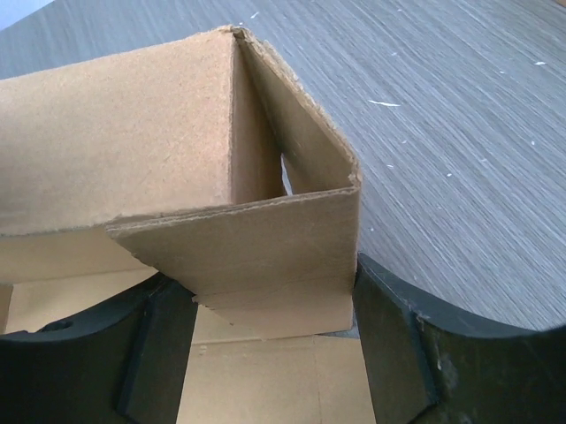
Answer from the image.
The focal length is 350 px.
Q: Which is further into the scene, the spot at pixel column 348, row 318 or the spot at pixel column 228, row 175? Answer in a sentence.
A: The spot at pixel column 348, row 318 is farther.
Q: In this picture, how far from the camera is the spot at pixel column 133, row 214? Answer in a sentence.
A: I'd estimate 7.9 cm.
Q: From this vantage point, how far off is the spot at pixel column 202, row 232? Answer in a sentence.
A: It's about 8.2 cm away.
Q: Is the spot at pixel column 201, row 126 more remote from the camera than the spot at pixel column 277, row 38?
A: No
